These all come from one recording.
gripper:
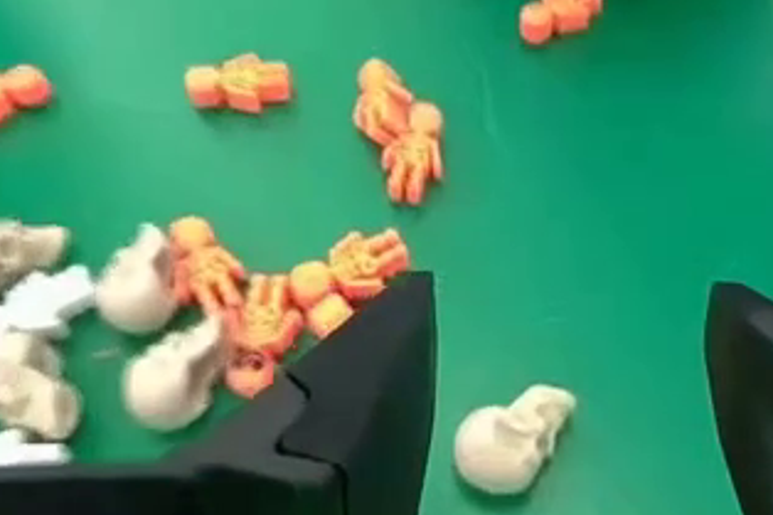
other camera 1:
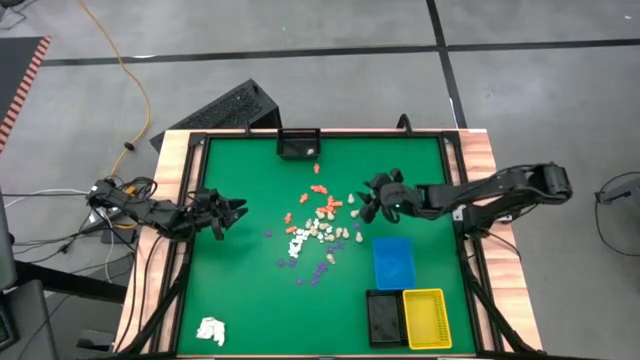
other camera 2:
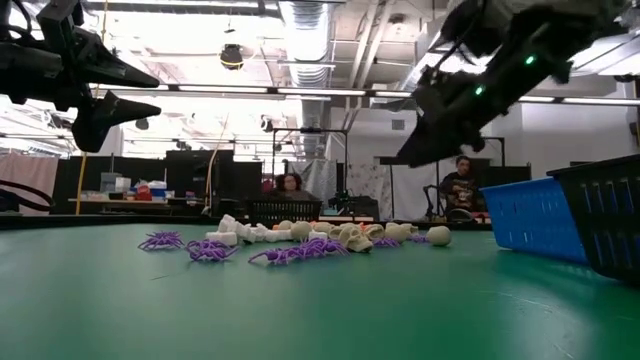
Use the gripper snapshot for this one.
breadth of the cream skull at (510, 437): 0.023 meters.
